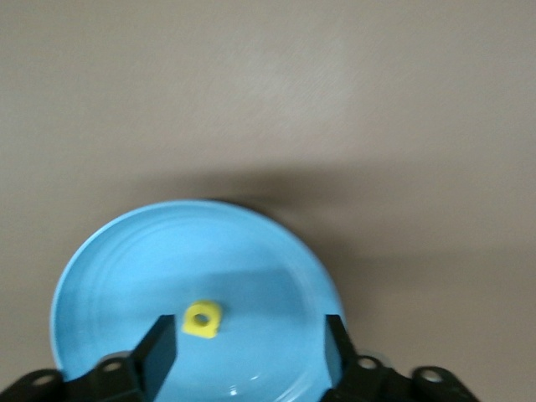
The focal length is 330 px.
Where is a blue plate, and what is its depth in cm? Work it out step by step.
Location: (166, 255)
Endpoints: (54, 301), (338, 301)
Size in the image = 338 - 54 = 284 px
True size ≈ 18.7 cm
Depth = focal length · true size / size in the image = 330 · 18.7 / 284 = 21.7 cm
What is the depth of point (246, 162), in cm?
21.9
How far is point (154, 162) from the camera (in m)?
0.220
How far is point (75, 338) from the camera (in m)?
0.223
